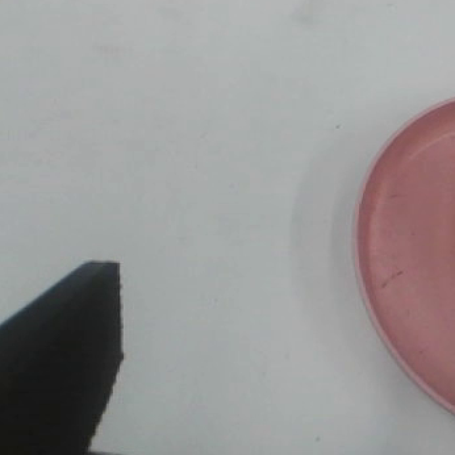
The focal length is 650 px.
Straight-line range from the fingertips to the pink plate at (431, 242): 0.294 m.
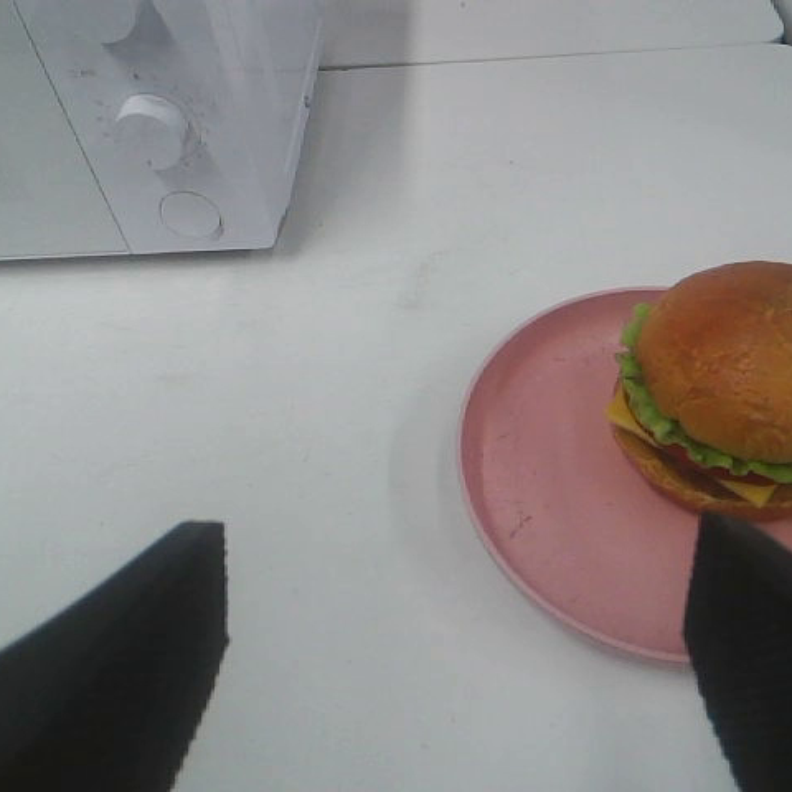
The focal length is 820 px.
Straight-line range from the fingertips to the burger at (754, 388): 0.248 m.
